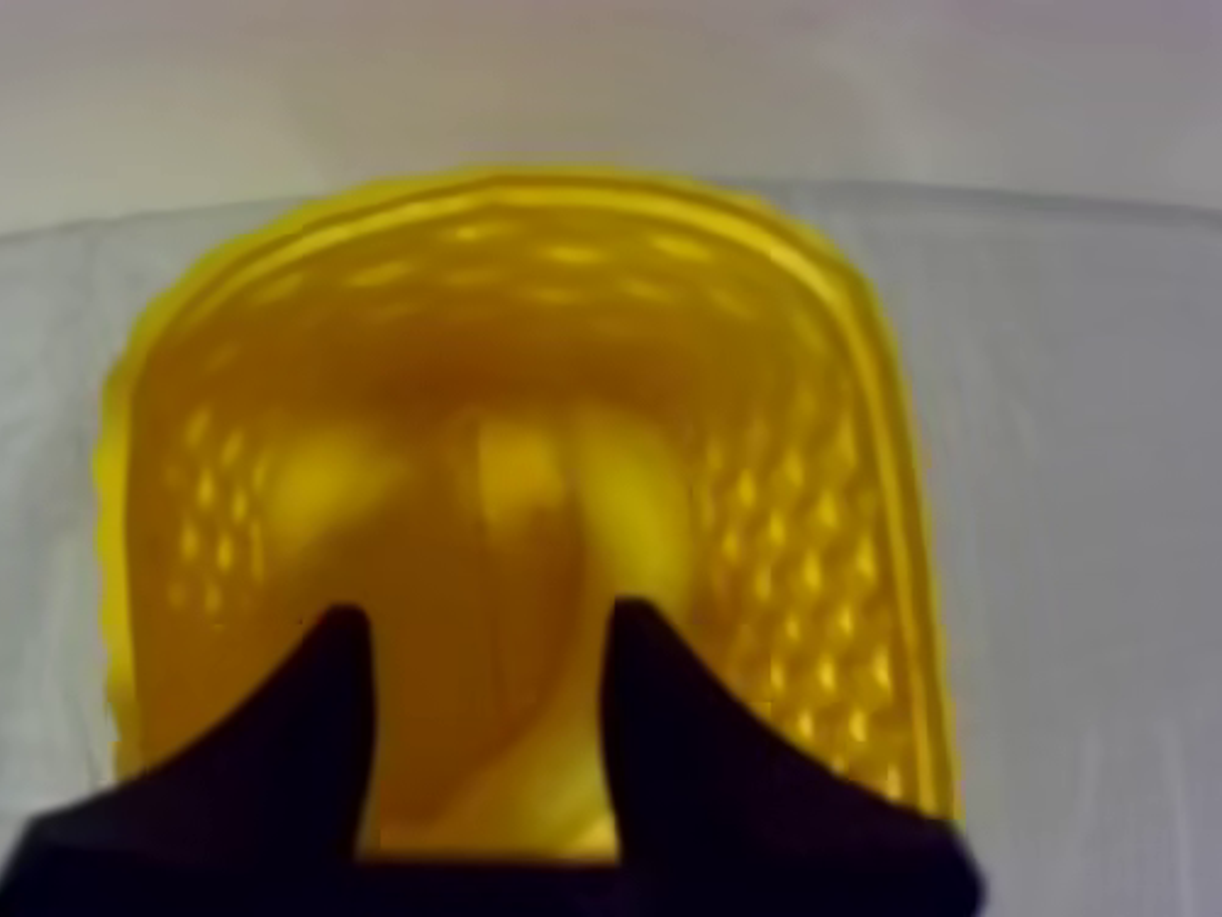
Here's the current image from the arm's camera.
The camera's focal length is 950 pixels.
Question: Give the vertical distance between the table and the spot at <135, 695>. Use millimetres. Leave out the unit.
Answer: 104

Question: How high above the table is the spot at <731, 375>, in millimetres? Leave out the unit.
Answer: 52

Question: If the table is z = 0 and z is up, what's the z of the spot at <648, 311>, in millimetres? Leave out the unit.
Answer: 54

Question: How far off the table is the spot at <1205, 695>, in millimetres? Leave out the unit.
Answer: 0

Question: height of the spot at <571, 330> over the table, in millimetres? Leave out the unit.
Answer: 38

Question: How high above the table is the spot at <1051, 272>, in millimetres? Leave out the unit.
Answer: 0

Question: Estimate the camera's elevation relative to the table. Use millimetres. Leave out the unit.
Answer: 295

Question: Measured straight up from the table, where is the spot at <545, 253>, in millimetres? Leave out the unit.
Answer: 73

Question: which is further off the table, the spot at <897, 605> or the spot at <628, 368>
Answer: spot at <897, 605>

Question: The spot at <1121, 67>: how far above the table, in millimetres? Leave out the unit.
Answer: 63

